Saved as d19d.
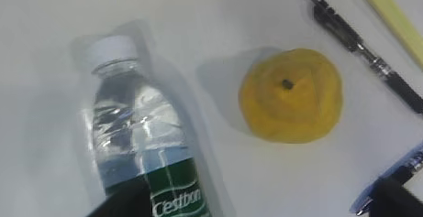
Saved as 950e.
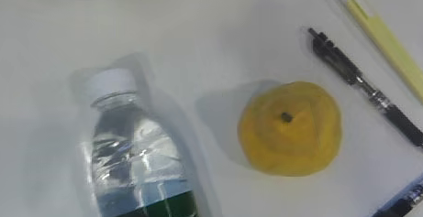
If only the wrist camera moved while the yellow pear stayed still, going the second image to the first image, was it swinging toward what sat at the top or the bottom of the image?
The bottom.

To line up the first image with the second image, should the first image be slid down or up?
Down.

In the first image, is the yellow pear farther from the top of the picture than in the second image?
No.

